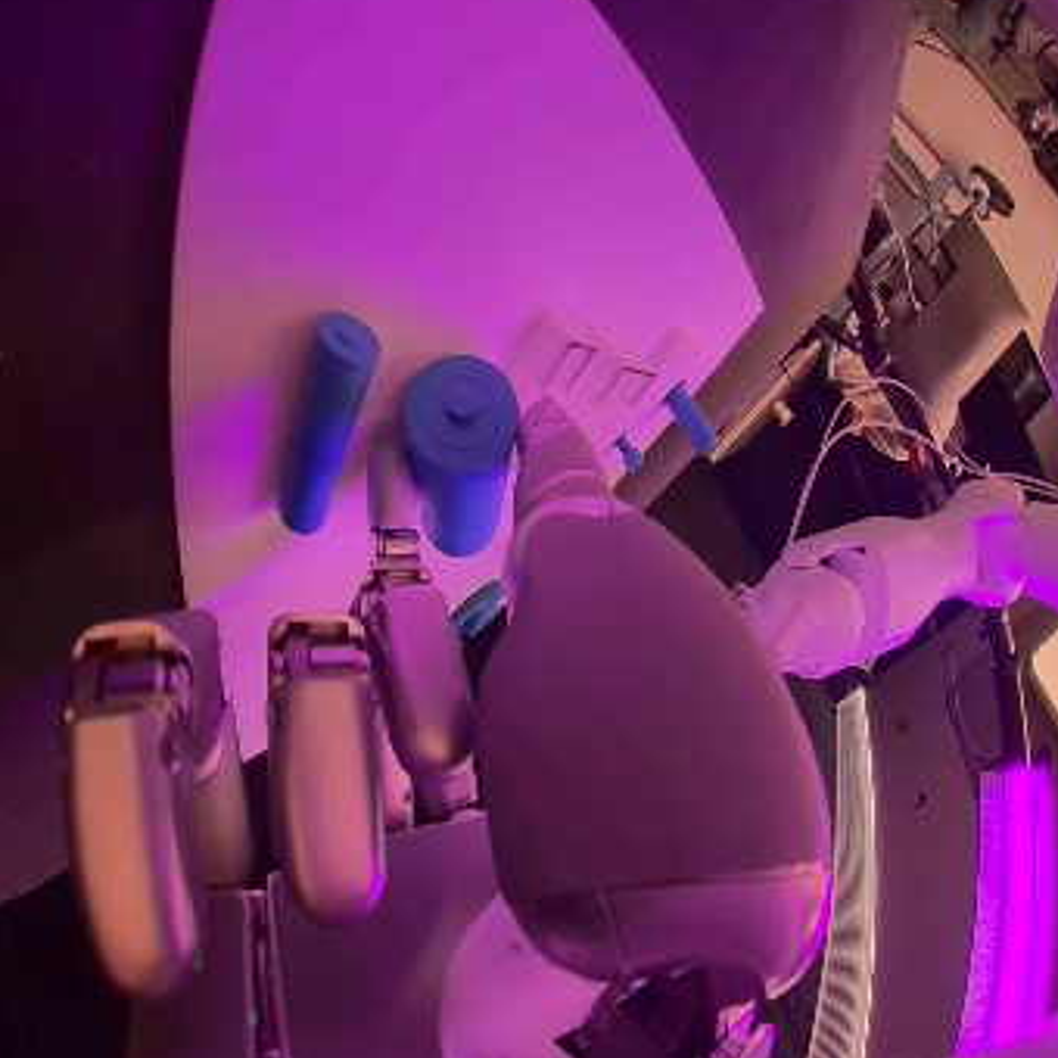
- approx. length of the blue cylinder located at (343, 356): 49 mm
